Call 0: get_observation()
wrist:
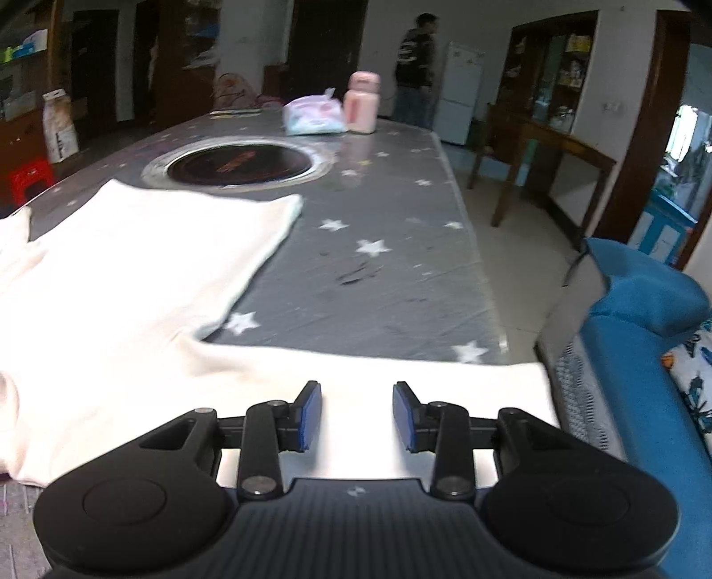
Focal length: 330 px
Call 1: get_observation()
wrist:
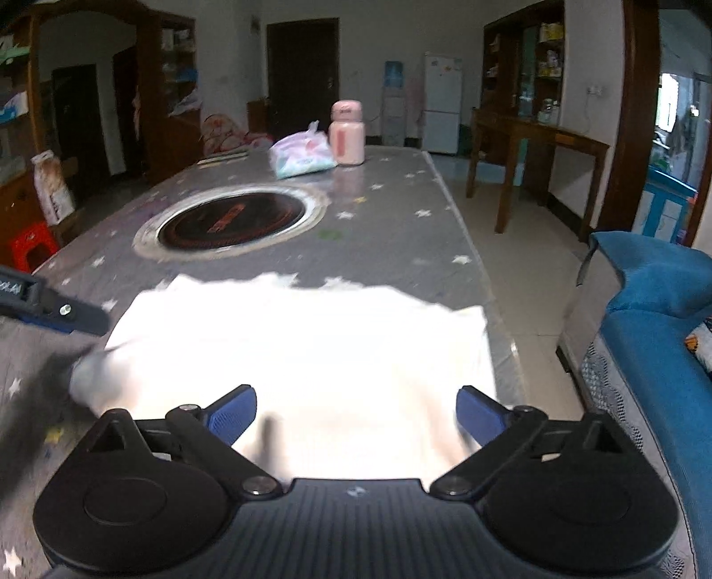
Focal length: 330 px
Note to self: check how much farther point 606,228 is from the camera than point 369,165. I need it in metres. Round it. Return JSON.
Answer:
{"estimate_m": 1.05}
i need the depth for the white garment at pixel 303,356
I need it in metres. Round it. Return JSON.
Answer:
{"estimate_m": 0.21}
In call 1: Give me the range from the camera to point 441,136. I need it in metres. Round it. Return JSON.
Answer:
{"estimate_m": 3.87}
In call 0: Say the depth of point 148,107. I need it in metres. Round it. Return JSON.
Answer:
{"estimate_m": 3.14}
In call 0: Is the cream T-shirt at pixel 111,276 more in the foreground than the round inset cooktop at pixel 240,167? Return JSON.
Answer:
{"estimate": true}
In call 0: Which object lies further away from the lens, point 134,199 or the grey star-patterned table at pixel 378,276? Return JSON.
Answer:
{"estimate": "point 134,199"}
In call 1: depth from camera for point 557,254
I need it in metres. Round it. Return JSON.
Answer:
{"estimate_m": 1.86}
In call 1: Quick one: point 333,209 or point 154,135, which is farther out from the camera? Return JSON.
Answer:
{"estimate": "point 154,135"}
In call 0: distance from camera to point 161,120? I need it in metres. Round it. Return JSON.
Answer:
{"estimate_m": 2.91}
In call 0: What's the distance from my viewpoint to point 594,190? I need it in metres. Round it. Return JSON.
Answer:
{"estimate_m": 1.84}
